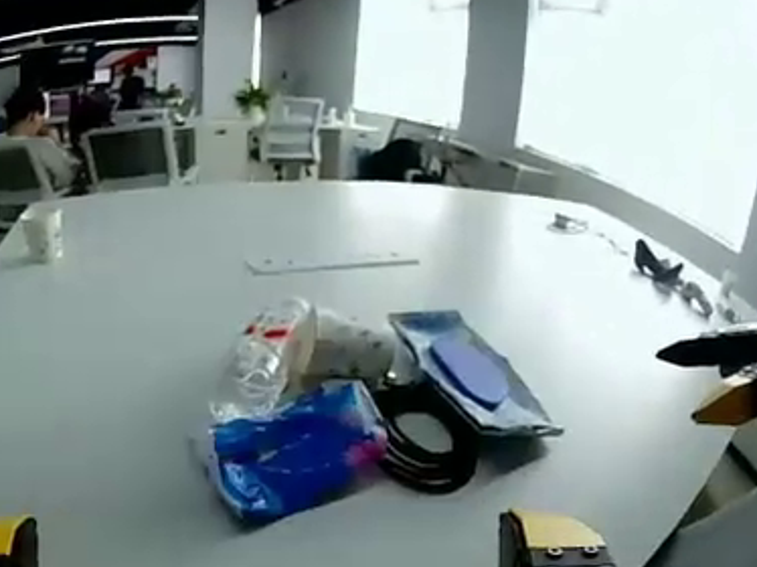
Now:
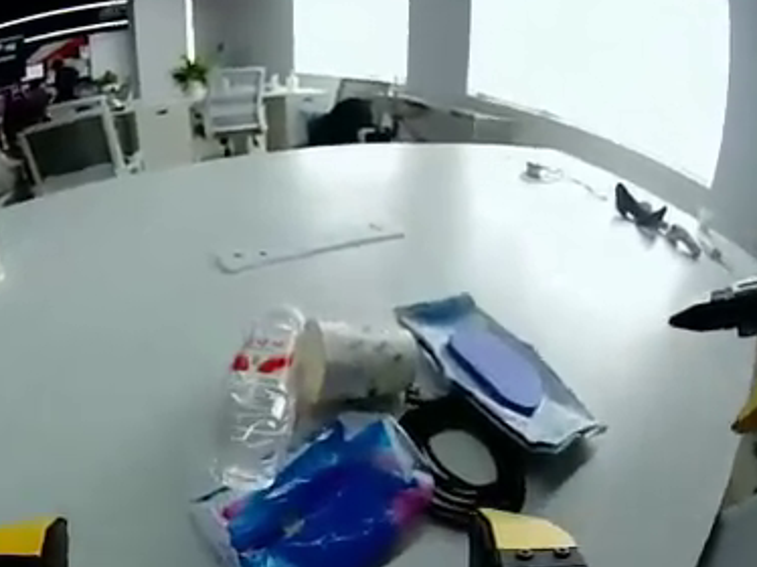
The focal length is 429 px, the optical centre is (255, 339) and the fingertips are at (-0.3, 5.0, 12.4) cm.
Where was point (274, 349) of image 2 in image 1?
[278, 324]
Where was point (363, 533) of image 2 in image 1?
[322, 466]
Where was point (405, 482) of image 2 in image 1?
[364, 435]
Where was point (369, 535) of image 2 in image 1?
[326, 468]
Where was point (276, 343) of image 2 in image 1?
[281, 320]
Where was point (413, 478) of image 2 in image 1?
[371, 432]
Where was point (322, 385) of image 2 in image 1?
[312, 359]
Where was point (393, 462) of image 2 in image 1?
[357, 419]
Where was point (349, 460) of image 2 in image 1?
[321, 413]
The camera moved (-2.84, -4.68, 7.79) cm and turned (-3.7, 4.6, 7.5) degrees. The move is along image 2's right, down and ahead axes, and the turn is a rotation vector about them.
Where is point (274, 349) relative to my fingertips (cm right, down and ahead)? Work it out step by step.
Match in image 1: (278, 324)
Lens distortion: small
Without the rotation = (278, 324) rotated by (3.7, -4.6, -7.5) degrees = (240, 296)
Disparity in y = 296 - 349 = -53 px
Pixels from centre = 296 - 339 = -43 px
Depth = (focal length * move down - pixels from centre * move ahead) / disparity = (429 * (-4.68) - (-43) * 7.79) / (-53) = (-2007.72 - (-334.97)) / (-53) = -1672.75 / (-53) = 31.6 cm
Right of the camera = (x - centre x) * depth / focal length = (274 - 255) * 31.6 / 429 = 1.4 cm
Down from the camera = (y - centre y) * depth / focal length = (349 - 339) * 31.6 / 429 = 0.7 cm
Offset = (right, down, depth) - fingertips = (1.4, 0.7, 31.6) - (-0.3, 5.0, 12.4) = (1.7, -4.3, 19.2) cm
Would the fingertips close on that exact spot? no
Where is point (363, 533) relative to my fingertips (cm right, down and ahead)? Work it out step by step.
Match in image 1: (322, 466)
Lens distortion: too large to triangulate
Depth by eye ~ 23.3 cm
Right of the camera ~ 6.5 cm
Down from the camera ~ 11.7 cm
Offset = (right, down, depth) - fingertips = (6.5, 11.7, 23.3) - (-0.3, 5.0, 12.4) = (6.8, 6.7, 10.9) cm
Would the fingertips close on that exact spot? no
